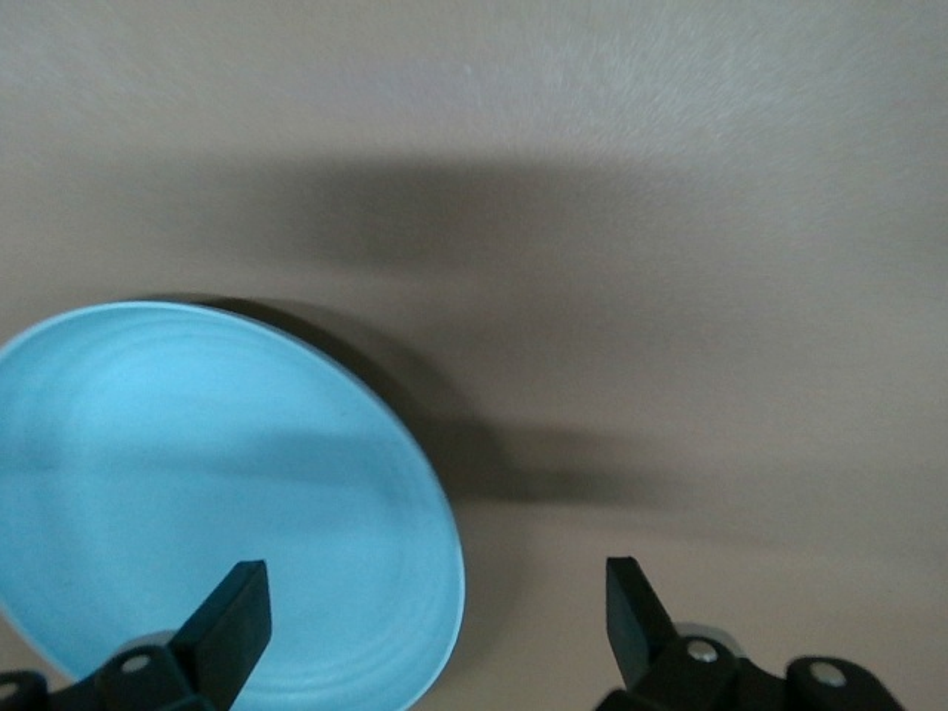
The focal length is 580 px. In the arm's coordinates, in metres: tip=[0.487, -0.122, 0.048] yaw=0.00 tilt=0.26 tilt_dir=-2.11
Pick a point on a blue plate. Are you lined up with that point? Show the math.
Blue plate: pixel (182, 440)
Where the gripper would land: (466, 468)
Gap right in the image ≈ -0.111 m
Gap up in the image ≈ 0.009 m
Image right, in the arm's axes = (cos(yaw), sin(yaw)) = (cos(0.00), sin(0.00)) = (1.000, 0.000)
Image up, in the arm's axes = (-sin(yaw), cos(yaw)) = (0.000, 1.000)
Move = gap right × image right + gap up × image up = -0.111 × (1.000, 0.000) + 0.009 × (0.000, 1.000) = (-0.111, 0.009) m
New position = tip + move = (0.487, -0.122) + (-0.111, 0.009) = (0.376, -0.113) m
Length of the move = √((-0.111)² + 0.009²) = 0.111 m
Lined up (within 0.02 m)? 0.111 ≥ 0.02, so no
